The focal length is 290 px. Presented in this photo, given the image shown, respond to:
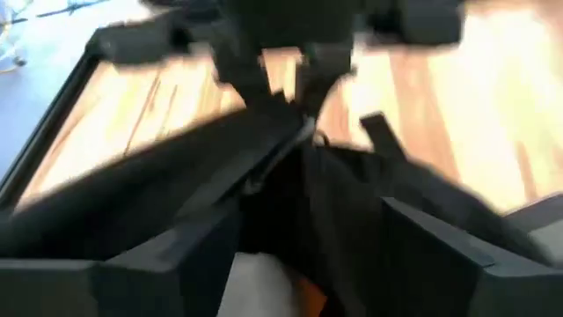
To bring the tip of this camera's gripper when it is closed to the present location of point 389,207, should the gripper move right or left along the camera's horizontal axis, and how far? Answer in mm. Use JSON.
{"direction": "right", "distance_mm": 25}

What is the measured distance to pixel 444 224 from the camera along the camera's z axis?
7.9 cm

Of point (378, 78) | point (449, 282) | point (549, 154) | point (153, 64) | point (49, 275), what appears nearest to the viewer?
point (49, 275)

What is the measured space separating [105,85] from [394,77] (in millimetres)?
459

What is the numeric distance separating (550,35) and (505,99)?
0.365 ft

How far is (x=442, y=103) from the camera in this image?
308 mm

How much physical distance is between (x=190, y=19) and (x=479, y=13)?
1.292 ft

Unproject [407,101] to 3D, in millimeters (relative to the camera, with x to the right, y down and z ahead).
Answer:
(140, -67, 321)

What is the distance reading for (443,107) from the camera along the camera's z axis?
305mm

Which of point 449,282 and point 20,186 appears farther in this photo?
point 20,186

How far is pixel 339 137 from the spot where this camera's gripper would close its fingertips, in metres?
0.218

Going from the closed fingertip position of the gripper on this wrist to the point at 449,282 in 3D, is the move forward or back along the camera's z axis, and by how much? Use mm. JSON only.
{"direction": "back", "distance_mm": 43}

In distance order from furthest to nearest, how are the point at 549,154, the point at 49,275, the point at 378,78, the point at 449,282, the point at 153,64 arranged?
the point at 378,78
the point at 549,154
the point at 153,64
the point at 449,282
the point at 49,275

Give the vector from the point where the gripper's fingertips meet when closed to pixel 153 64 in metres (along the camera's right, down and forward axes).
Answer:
(-0.079, -0.069, 0.039)

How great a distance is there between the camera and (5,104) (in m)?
1.929

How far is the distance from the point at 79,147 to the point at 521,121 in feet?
1.797

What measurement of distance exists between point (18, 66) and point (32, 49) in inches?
7.97

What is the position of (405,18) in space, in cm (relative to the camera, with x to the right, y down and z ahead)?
(6.1, -7.2, 14.3)

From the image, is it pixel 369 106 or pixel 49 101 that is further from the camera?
pixel 49 101

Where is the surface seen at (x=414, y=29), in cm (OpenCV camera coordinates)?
(6.7, -6.7, 14.5)

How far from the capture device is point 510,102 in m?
0.289

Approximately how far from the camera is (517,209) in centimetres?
23.6

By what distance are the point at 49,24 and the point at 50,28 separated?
109mm

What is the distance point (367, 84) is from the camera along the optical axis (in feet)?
1.141

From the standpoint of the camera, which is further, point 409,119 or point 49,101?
point 49,101

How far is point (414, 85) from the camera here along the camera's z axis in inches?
12.97

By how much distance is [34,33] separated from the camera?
2.436m
